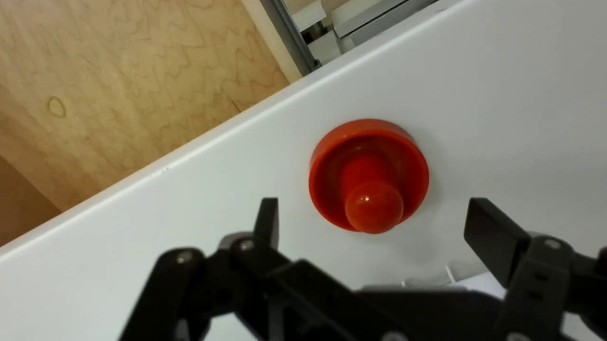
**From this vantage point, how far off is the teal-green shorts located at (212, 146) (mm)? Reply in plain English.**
I can't tell, because I don't see any teal-green shorts.

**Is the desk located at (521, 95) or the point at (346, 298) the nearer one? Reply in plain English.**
In the depth comparison of the desk located at (521, 95) and the point at (346, 298), the closer one is the point at (346, 298).

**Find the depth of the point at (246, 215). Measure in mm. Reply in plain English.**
The camera is separated from the point at (246, 215) by 249 millimeters.

